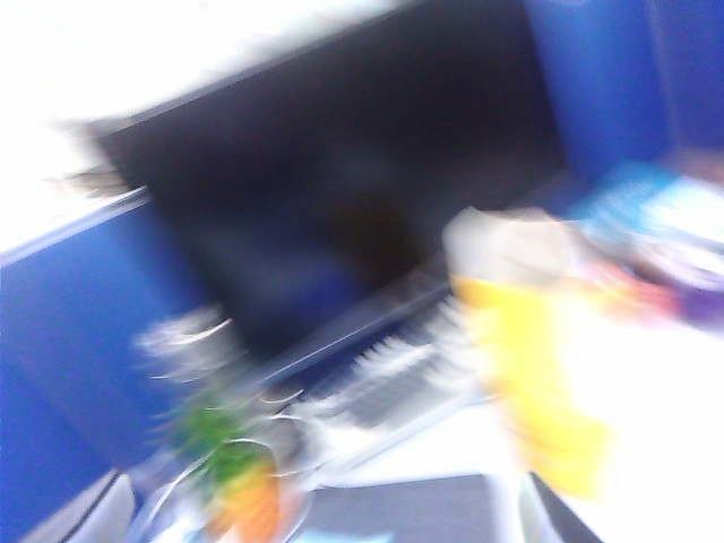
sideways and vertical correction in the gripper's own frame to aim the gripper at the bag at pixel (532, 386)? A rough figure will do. Move the gripper 16 centimetres to the right and 25 centimetres down.
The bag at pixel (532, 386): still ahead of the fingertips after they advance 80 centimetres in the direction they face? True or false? false
